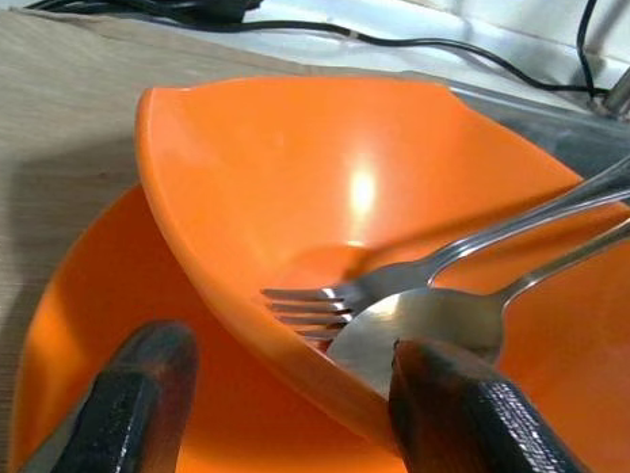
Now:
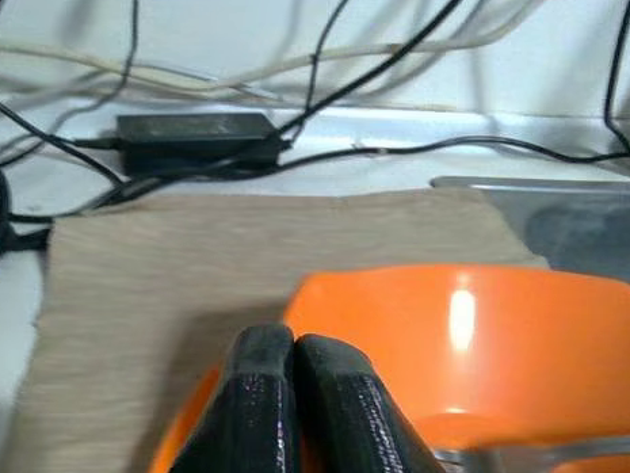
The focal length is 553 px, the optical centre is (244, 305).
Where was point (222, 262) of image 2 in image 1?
hidden
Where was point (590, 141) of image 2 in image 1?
[555, 69]
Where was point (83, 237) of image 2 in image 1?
[7, 34]
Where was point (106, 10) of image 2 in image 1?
out of view
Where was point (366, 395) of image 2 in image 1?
on the gripper
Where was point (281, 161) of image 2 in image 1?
[247, 19]
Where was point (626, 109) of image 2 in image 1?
[595, 42]
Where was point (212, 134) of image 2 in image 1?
out of view
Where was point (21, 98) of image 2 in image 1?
out of view
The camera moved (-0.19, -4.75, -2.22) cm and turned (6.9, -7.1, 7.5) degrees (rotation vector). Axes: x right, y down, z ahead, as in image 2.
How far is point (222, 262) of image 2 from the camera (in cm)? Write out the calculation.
Match in image 1: hidden, so can't triangulate
Depth ≈ 34.2 cm
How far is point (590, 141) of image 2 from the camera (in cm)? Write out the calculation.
Match in image 1: (555, 69)
Lens distortion: small
Corrected for the turn = (555, 69) rotated by (-6.9, 7.1, -7.5) degrees = (602, 86)
Disparity in y = 86 − 141 = -55 px
Pixels from centre = 86 − 305 = -219 px
Depth = (focal length × move down − pixels from centre × move ahead) ÷ disparity = (553 × (-4.75) − (-219) × (-2.22)) ÷ (-55) = (-2626.75 − 486.18) ÷ (-55) = -3112.93 ÷ (-55) = 56.6 cm
